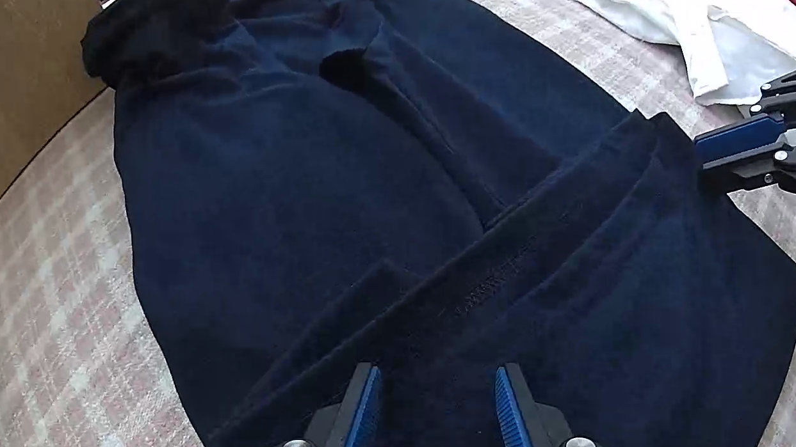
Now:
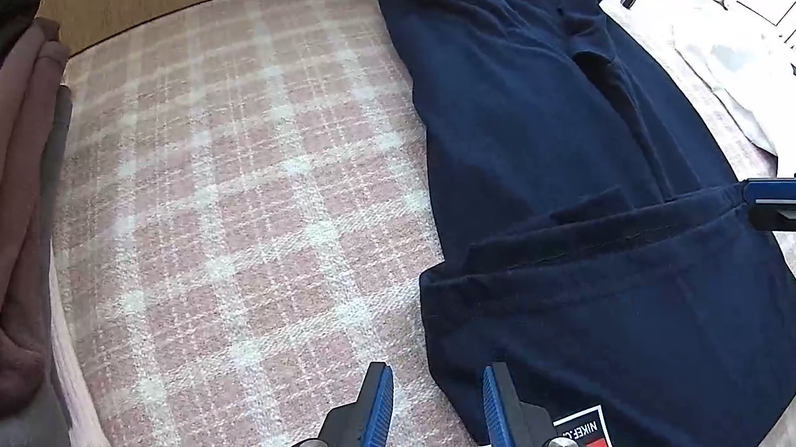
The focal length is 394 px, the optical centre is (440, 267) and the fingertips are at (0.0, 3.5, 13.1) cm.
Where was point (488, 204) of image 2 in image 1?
[218, 362]
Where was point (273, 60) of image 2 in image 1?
[45, 252]
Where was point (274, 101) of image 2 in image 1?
[51, 308]
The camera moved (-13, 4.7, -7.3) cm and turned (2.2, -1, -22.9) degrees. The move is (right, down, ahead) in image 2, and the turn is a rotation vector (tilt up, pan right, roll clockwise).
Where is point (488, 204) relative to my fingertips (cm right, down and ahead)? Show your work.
Same point in image 1: (218, 362)
Lens distortion: too large to triangulate
Depth by eye ≈ 21.8 cm
Right of the camera = (x - centre x) × depth / focal length = (488 - 440) × 21.8 / 394 = 2.7 cm
Down from the camera = (y - centre y) × depth / focal length = (204 - 267) × 21.8 / 394 = -3.5 cm
From the fingertips = (right, down, depth) - fingertips = (2.7, -3.5, 21.8) - (0.0, 3.5, 13.1) = (2.7, -7.0, 8.7) cm
Between the fingers? no
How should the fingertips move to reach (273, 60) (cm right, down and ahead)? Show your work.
Same point in image 1: (45, 252)
Lens distortion: too large to triangulate
Depth by eye ≈ 25.4 cm
Right of the camera ≈ -12.9 cm
Down from the camera ≈ -16.0 cm
From the fingertips = (right, down, depth) - fingertips = (-12.9, -16.0, 25.4) - (0.0, 3.5, 13.1) = (-12.9, -19.5, 12.3) cm
Between the fingers? no
